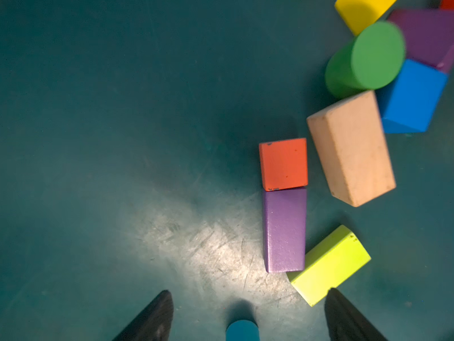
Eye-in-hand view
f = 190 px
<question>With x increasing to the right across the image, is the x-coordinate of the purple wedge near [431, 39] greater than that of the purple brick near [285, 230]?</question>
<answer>Yes</answer>
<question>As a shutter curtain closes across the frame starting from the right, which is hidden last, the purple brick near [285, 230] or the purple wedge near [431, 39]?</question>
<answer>The purple brick</answer>
